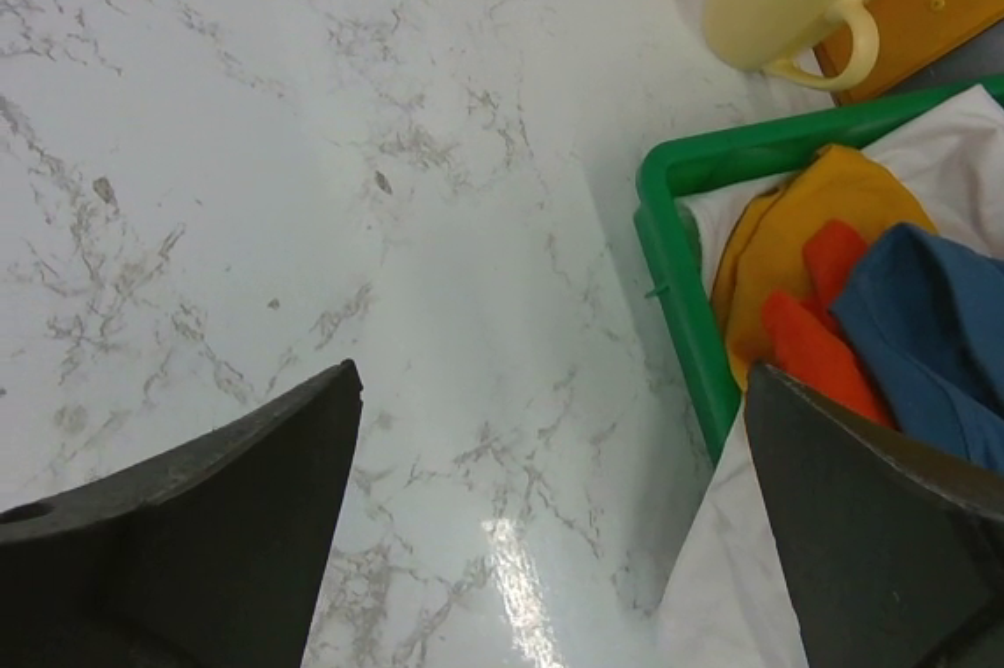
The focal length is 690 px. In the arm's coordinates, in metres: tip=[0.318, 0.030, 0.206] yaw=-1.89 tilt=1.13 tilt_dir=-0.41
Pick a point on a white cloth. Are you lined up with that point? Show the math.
White cloth: pixel (960, 155)
Going straight down, the gripper lands at: (478, 429)
Gap right in the image ≈ 0.250 m
Gap up in the image ≈ 0.140 m
Image right, in the arm's axes = (cos(yaw), sin(yaw)) = (cos(-1.89), sin(-1.89)) = (-0.314, -0.949)
Image up, in the arm's axes = (-sin(yaw), cos(yaw)) = (0.949, -0.314)
Move = gap right · image right + gap up · image up = 0.250 · (-0.314, -0.949) + 0.140 · (0.949, -0.314) = (0.054, -0.281) m
Target = tip + move = (0.318, 0.030) + (0.054, -0.281) = (0.372, -0.251) m
Distance to move = √(0.054² + (-0.281)²) = 0.286 m
Lined up (within 0.02 m)? 0.286 ≥ 0.02, so no
